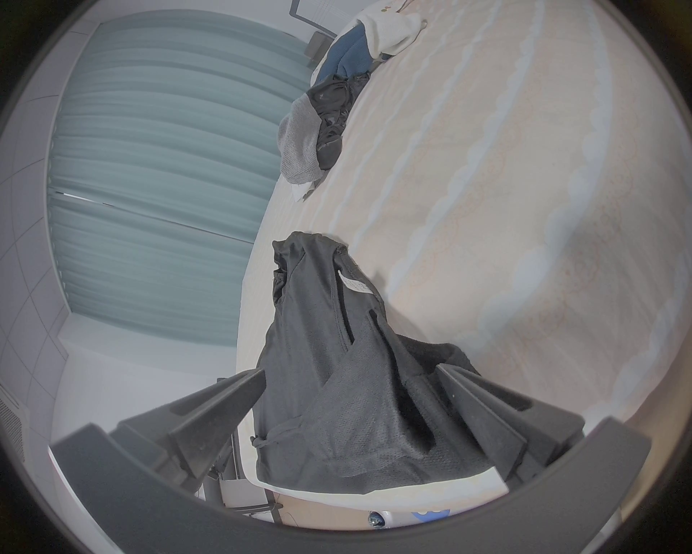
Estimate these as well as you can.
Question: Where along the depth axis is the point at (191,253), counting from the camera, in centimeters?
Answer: 146.7 cm

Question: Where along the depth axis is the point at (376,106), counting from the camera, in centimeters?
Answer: 24.0 cm

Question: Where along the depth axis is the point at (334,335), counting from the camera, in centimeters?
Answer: 19.6 cm

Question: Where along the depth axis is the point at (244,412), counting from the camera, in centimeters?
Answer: 6.7 cm

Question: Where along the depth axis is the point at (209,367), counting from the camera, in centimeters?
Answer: 189.6 cm

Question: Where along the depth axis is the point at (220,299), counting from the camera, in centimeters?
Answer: 188.9 cm

